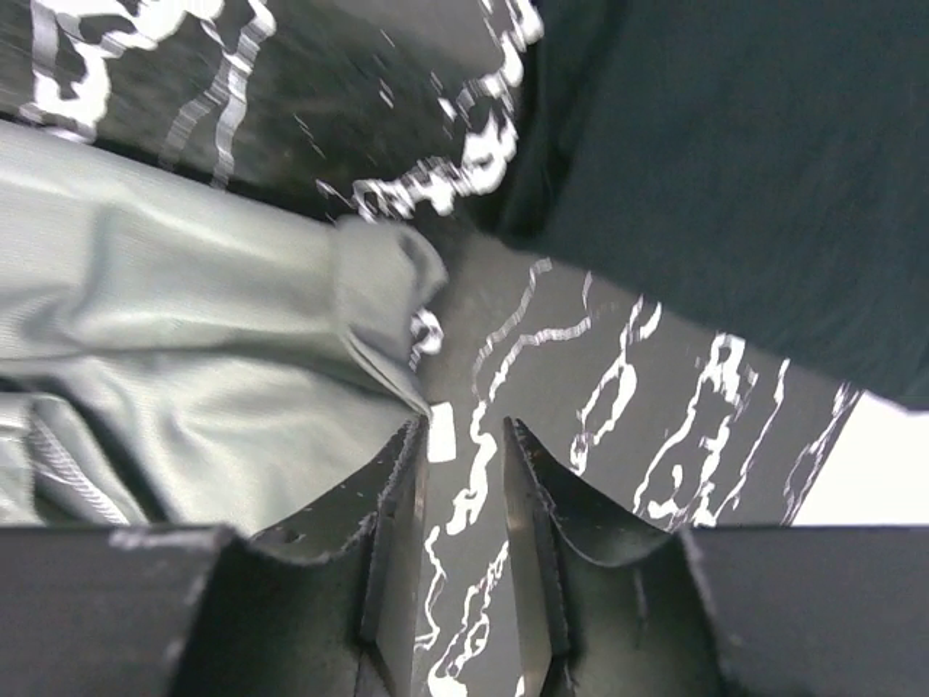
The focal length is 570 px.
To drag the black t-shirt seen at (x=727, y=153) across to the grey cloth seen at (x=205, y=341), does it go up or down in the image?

down

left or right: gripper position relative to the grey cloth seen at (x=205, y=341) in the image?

right

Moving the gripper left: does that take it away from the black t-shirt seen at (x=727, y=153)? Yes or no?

yes

